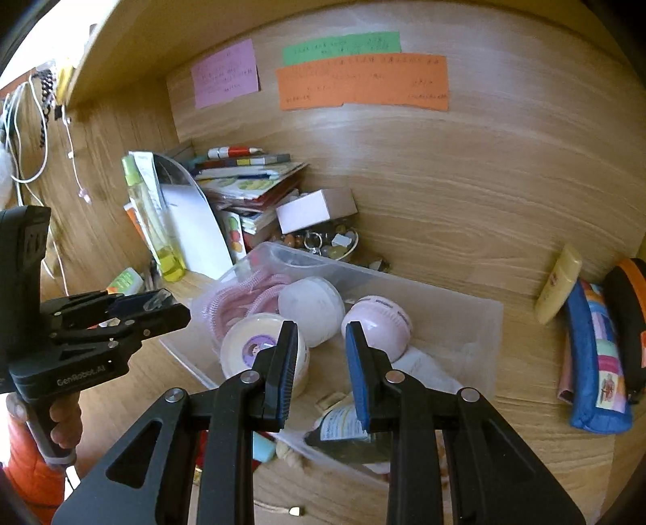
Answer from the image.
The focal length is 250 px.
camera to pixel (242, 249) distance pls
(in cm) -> 30.2 centimeters
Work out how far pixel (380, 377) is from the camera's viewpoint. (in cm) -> 7.6 centimeters
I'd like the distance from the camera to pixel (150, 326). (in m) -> 0.133 meters
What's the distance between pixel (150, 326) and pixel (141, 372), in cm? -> 17.4 centimeters
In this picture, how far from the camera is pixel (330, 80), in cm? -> 22.8 centimeters
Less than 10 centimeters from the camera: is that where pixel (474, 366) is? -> no
